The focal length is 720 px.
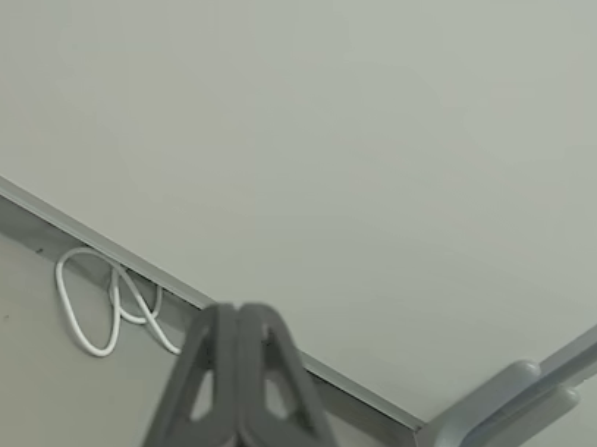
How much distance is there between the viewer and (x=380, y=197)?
2.448 feet

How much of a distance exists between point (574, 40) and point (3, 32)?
50.8 cm

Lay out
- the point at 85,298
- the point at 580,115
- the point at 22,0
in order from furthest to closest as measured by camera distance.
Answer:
the point at 85,298 → the point at 580,115 → the point at 22,0

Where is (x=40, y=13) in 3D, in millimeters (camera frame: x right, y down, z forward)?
(-227, -185, 631)

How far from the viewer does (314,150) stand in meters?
0.714

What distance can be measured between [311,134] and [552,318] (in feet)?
1.226

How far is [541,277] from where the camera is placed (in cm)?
81.3

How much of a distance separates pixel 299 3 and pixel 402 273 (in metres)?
0.320

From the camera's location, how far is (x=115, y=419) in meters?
0.708

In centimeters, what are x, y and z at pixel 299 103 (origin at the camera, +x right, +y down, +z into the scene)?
(0.1, -11.3, 68.7)

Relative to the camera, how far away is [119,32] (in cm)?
64.2

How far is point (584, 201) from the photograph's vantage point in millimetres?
757

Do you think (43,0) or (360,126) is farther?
(360,126)

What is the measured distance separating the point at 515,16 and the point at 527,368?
0.443 m

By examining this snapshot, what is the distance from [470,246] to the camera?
78.7 centimetres

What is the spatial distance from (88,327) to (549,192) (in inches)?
19.95

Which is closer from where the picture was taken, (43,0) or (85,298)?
(43,0)

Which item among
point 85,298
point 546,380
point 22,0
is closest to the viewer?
point 22,0

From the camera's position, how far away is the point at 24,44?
0.646 metres

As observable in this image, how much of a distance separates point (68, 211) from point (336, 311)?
322 mm

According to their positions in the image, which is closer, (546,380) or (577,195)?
(577,195)

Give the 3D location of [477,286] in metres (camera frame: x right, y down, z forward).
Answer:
(0.202, 0.072, 0.819)

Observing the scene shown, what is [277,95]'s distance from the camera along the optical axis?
681 millimetres
